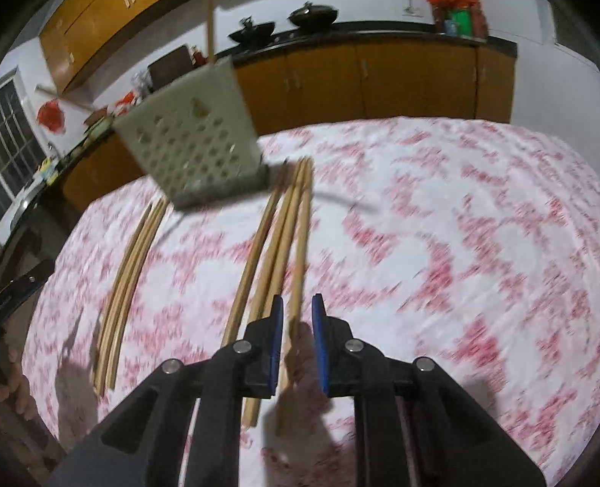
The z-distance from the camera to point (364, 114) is 47.7 in.
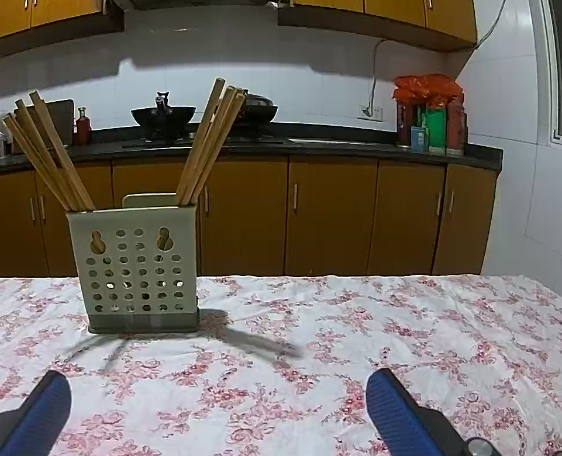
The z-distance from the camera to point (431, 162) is 64.7 in.
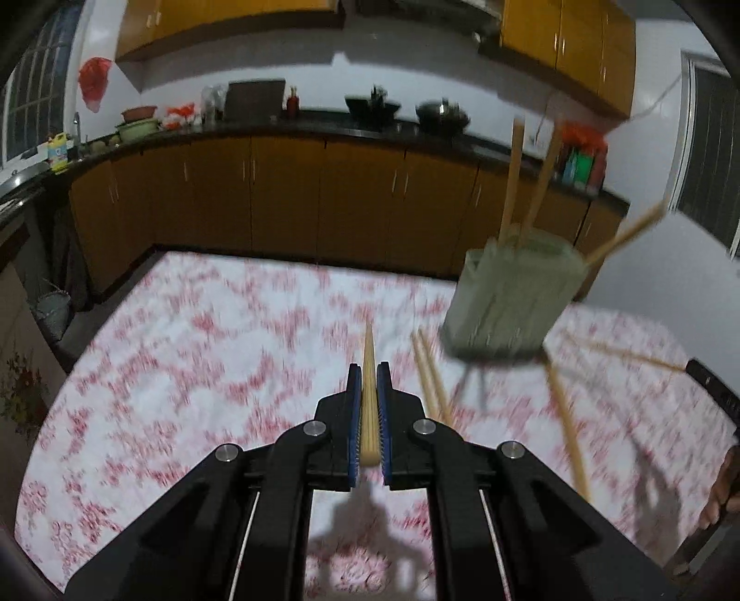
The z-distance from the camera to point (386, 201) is 53.8 in.
